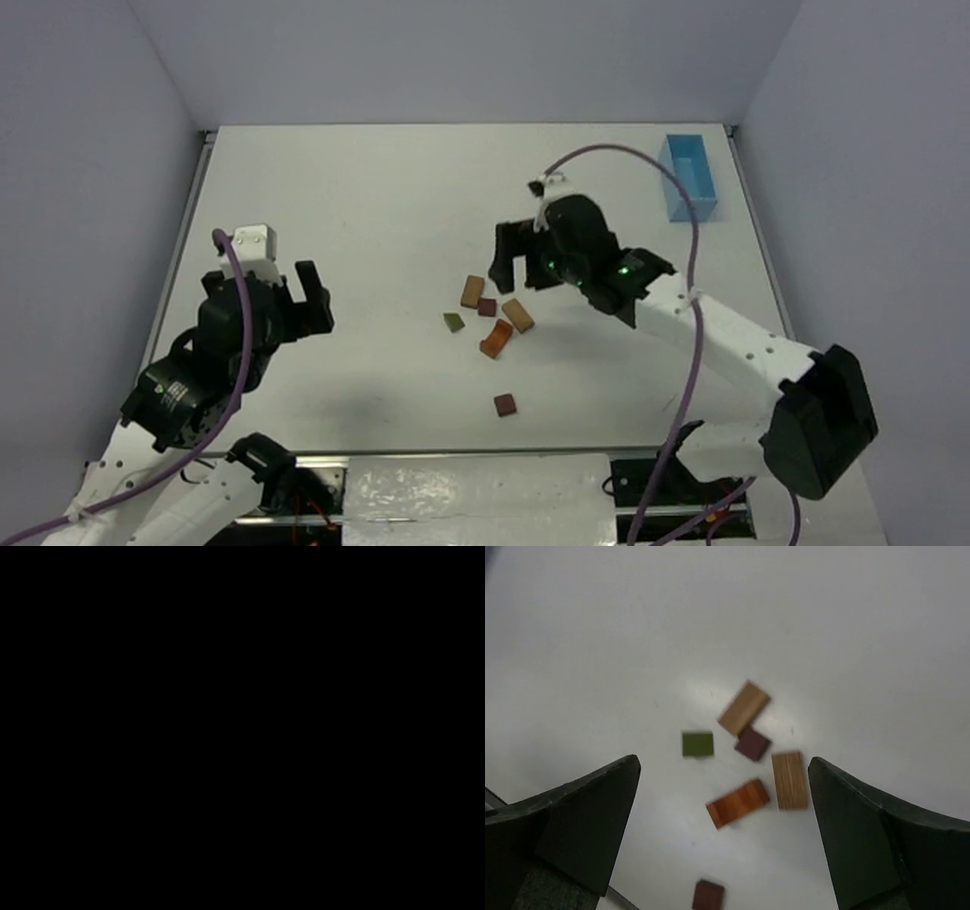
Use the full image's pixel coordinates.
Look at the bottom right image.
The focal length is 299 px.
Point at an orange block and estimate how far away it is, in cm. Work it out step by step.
Position in the image: (737, 803)
Edges: (711, 816), (765, 789)
Span in pixels = sqrt((765 - 711)^2 + (816 - 789)^2) = 60 px
Actual span ≈ 6.7 cm
Distance from the camera = focal length * actual span / span in pixels = 299 * 6.7 / 60 = 33.4 cm
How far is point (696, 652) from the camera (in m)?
0.37
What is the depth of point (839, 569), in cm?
32.7
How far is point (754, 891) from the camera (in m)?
0.32
